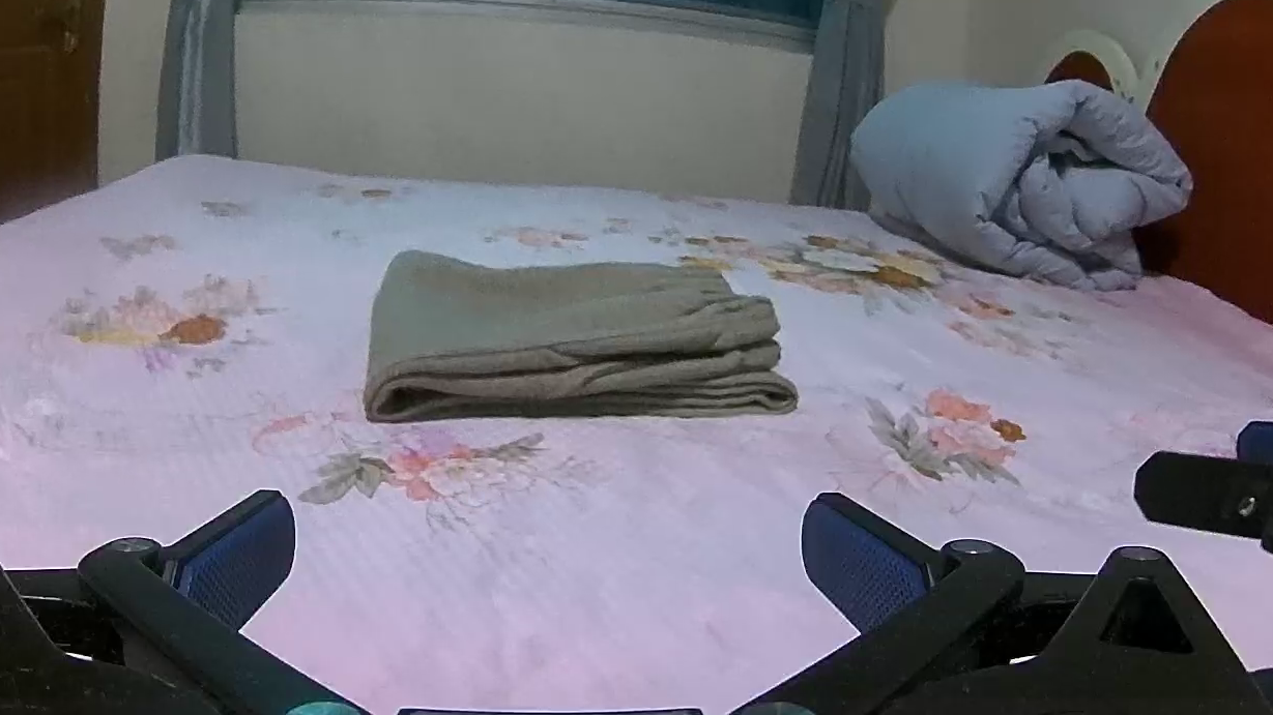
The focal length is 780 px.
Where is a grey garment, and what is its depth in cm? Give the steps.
Position in the image: (605, 337)
Opposite edges: (370, 337), (776, 329)
Apparent size = √((776 - 370)² + (337 - 329)²) = 406 px
Real size ≈ 29.8 cm
Depth = focal length × real size / apparent size = 780 × 29.8 / 406 = 57.3 cm
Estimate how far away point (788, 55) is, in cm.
204.0
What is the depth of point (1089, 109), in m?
1.016
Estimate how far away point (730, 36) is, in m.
2.039
